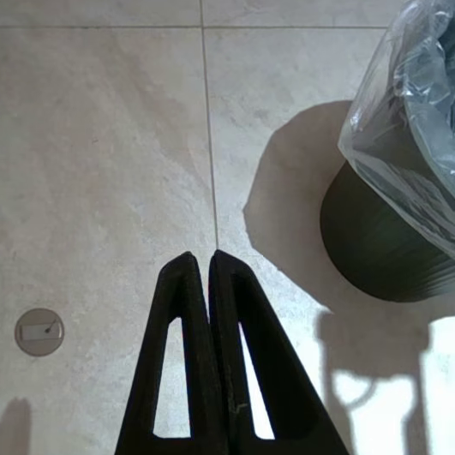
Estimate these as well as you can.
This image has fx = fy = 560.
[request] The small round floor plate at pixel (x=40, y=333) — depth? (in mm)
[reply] ~662 mm
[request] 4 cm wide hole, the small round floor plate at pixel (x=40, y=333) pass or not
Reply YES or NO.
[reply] NO
